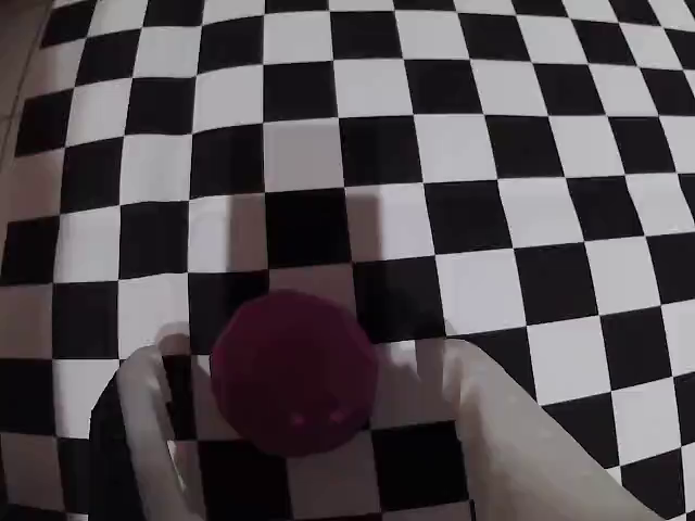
Input: Tell me how far into the scene the pink ball near x=293, y=375 sits, measured from the camera.
Output: Approx. 10.7 cm
Input: What is the depth separation between the spot at x=264, y=417 and the spot at x=497, y=115, the farther of the two?
Output: Approx. 5.6 cm
Input: Which is farther from the spot the photo was taken from, the spot at x=308, y=134 or the spot at x=218, y=356?
Output: The spot at x=308, y=134
